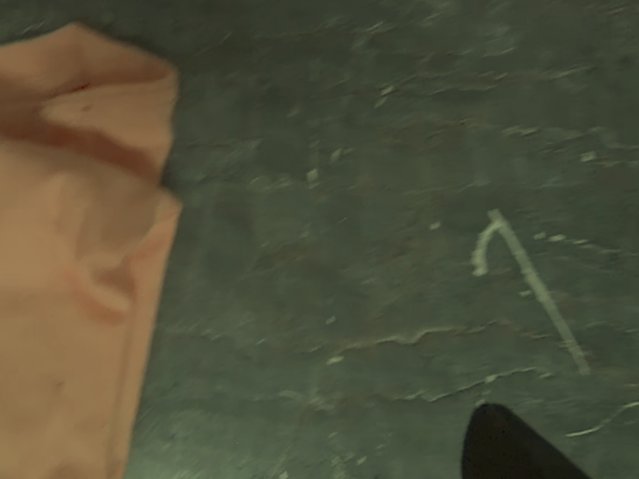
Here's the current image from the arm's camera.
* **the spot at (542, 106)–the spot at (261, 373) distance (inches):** 6
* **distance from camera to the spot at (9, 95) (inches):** 8
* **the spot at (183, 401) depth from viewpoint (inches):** 9
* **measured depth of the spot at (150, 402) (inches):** 9
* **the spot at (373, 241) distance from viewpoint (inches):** 10
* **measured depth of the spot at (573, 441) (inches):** 11
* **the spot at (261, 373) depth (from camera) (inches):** 10
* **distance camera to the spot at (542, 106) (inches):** 10
